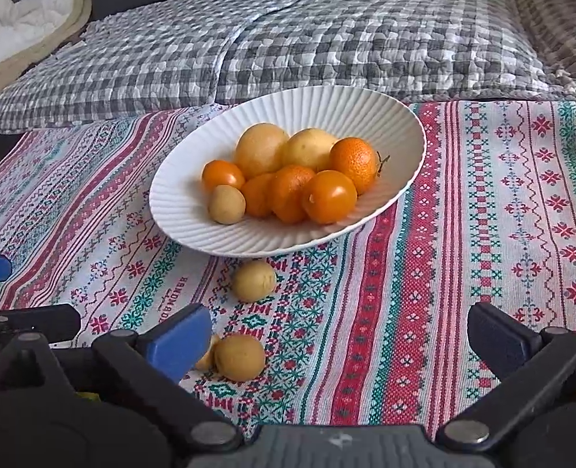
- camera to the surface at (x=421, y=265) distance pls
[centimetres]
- 25 cm
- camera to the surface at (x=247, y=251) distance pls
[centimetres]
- 25 cm
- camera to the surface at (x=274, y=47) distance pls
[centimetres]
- 46 cm
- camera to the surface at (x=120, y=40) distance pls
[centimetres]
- 63 cm
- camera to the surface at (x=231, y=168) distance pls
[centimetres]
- 31 cm
